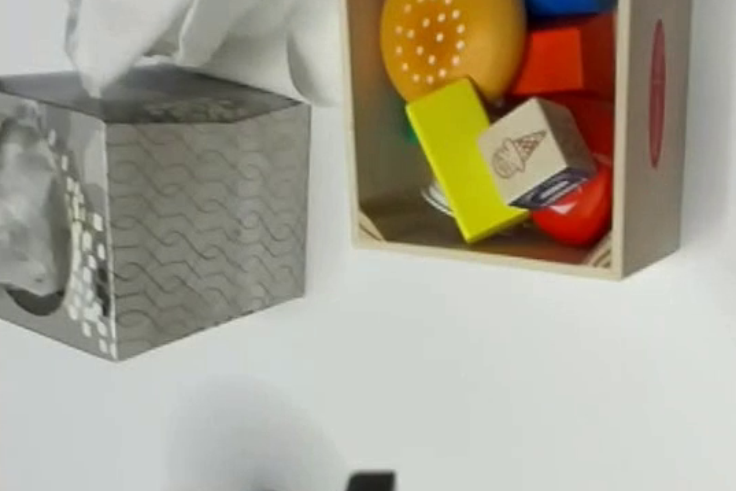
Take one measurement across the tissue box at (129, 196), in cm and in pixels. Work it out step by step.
Physical size ≈ 13.4 cm
Opposite edges: (123, 77), (139, 355)
Size in the image = √((139 − 123)² + (355 − 77)²) = 278 px
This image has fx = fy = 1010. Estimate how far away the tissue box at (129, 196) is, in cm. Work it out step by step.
Distance = focal length × physical size ÷ size in the image = 1010 × 13.4 ÷ 278 = 48.7 cm
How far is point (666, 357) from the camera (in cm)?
44.6
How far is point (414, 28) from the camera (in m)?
0.406
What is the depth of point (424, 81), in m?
0.410
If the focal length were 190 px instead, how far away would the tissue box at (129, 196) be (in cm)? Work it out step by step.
Distance = focal length × physical size ÷ size in the image = 190 × 13.4 ÷ 278 = 9.2 cm
